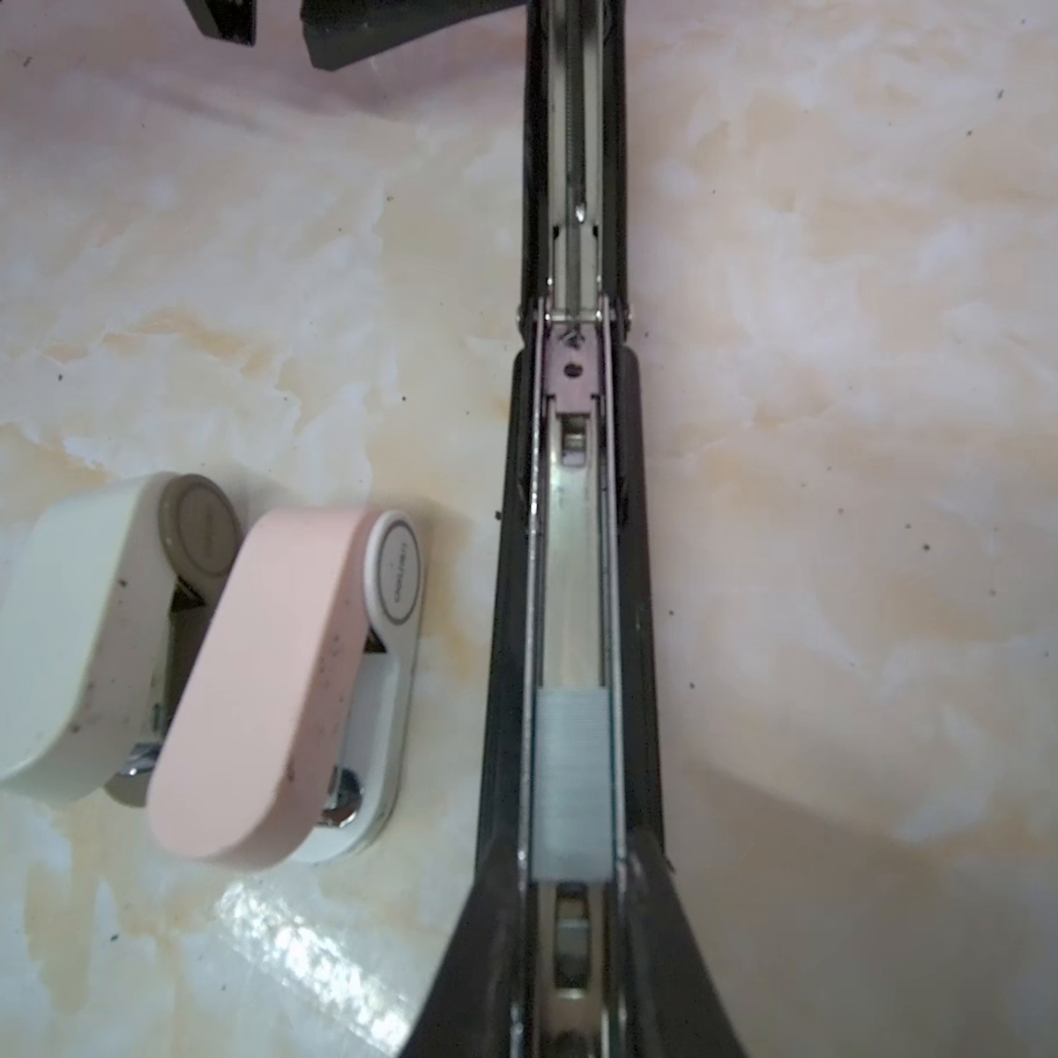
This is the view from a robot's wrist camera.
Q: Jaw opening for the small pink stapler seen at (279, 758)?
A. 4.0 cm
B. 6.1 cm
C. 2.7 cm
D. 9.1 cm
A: A.
